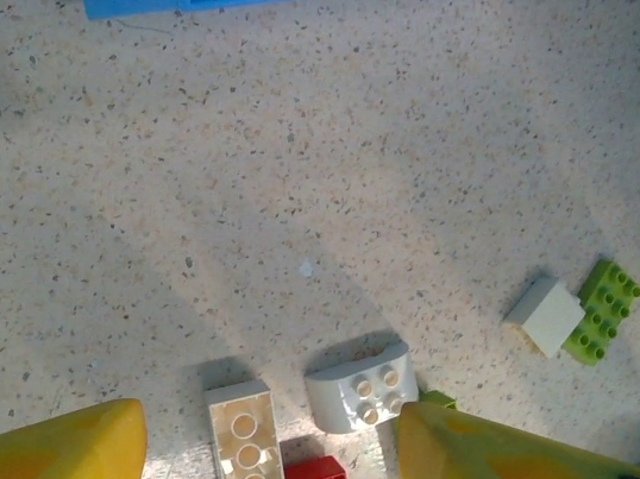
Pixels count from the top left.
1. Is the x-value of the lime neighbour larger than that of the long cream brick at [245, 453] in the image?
yes
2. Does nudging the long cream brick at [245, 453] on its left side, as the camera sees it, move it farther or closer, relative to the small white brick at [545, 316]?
closer
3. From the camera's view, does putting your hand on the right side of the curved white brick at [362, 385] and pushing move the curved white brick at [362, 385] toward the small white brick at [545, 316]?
no
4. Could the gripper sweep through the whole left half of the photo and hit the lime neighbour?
no
